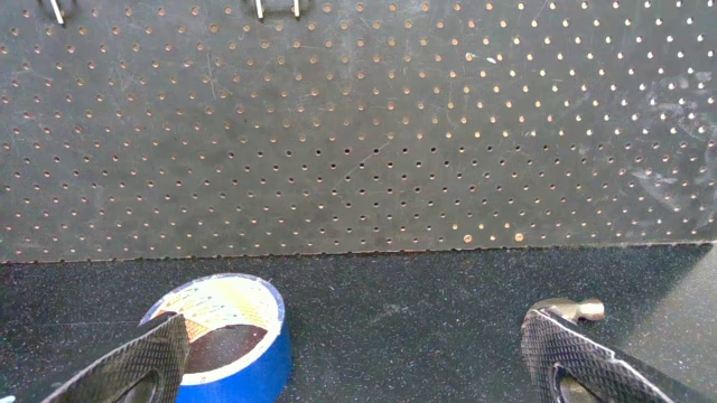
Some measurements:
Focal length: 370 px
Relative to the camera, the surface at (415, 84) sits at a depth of thirty-two centimetres.
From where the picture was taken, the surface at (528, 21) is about thirty centimetres away.
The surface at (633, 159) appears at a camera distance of thirty-five centimetres.
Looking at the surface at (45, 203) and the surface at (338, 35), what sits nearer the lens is the surface at (338, 35).
